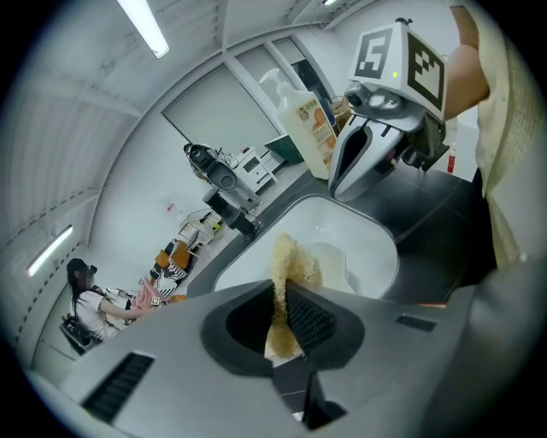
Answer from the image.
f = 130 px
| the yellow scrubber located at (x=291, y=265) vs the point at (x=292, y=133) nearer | The yellow scrubber located at (x=291, y=265) |
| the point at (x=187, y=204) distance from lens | 241 cm |
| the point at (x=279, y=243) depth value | 12 cm |
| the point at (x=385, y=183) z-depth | 22 cm |
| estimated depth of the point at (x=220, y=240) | 238 cm |
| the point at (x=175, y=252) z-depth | 237 cm |
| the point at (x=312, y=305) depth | 7 cm |
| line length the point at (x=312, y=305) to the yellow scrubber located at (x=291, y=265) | 5 cm |
